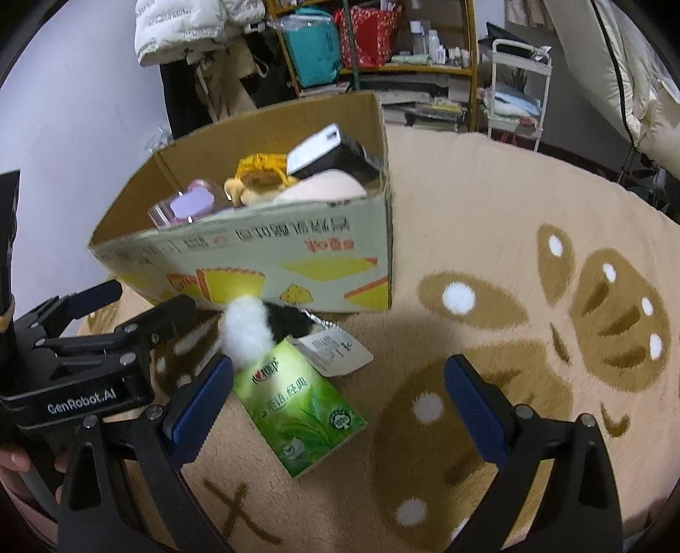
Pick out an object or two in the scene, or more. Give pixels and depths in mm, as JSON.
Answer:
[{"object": "rug", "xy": [489, 204], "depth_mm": 235}]

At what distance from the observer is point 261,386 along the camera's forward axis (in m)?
0.144

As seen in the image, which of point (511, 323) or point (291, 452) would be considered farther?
point (511, 323)

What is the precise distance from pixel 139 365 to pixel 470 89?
3.670ft

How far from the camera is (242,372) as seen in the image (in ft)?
0.503

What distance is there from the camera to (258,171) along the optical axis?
196 millimetres

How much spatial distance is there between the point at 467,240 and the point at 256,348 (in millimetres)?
195

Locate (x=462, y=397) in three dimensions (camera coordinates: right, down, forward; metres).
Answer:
(0.049, 0.045, 0.089)

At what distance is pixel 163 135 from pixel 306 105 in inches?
42.56

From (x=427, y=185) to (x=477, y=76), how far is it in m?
0.792

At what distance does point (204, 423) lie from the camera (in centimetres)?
7.6

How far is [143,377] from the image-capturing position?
0.071 m

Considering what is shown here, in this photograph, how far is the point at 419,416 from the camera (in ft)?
0.493

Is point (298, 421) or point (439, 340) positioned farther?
point (439, 340)

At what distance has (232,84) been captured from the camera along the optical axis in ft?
2.452

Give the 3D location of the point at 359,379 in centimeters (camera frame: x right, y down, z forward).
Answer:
(1.4, 6.7, 17.3)

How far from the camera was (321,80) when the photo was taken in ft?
2.492

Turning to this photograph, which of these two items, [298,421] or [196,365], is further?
[196,365]
